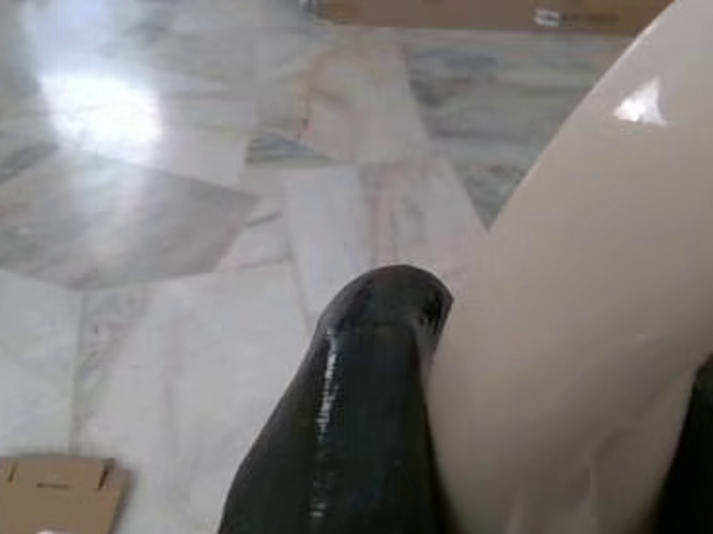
The spot at (123, 350) is less than 50 cm from camera, true? No
camera to the spot at (14, 337) longer than camera to the spot at (333, 218)? No
Not the pixel distance, the real one: how far is the spot at (195, 379) from the spot at (49, 304)? Answer in a sentence. The straight-line distance between the spot at (195, 379) and the spot at (49, 304) is 26.5 cm.
distance from camera to the spot at (195, 379)? Answer in a sentence. Along the camera's viewing axis, the spot at (195, 379) is 101.6 cm out.
Tell me the distance between the camera and the spot at (31, 481). Answer in a sentence. In camera coordinates, the spot at (31, 481) has a depth of 89.5 cm.
